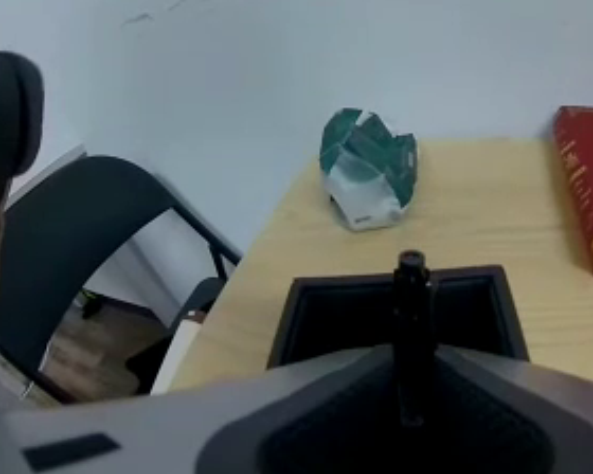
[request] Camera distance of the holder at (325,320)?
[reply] 15.2 cm
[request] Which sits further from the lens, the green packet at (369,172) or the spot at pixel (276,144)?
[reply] the spot at pixel (276,144)
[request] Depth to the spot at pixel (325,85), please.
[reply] 46.5 cm
